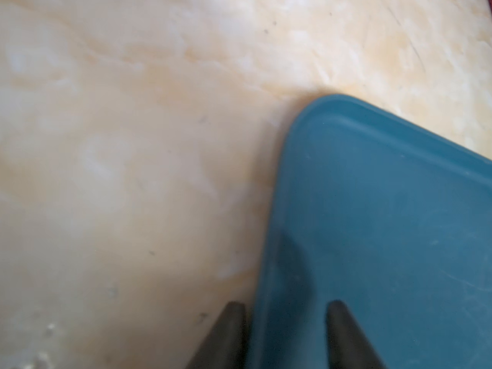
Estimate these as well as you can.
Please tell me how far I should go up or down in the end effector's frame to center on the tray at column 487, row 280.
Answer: down: 30 millimetres
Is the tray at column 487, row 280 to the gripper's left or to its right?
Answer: right
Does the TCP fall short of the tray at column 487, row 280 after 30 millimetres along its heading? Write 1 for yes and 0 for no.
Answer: 1
